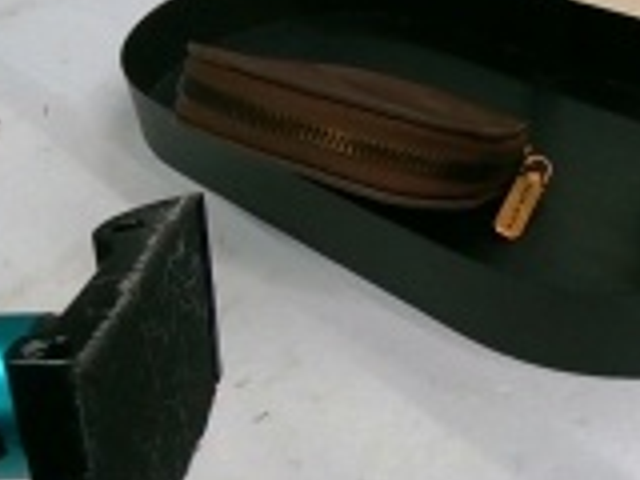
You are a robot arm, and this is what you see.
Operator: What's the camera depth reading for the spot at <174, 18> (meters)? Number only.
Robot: 0.40
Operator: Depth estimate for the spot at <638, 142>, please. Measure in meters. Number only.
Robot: 0.32
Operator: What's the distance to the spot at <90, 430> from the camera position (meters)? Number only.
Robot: 0.08
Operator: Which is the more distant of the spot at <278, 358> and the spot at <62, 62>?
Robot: spot at <62, 62>
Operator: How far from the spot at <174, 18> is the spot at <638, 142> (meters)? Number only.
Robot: 0.21
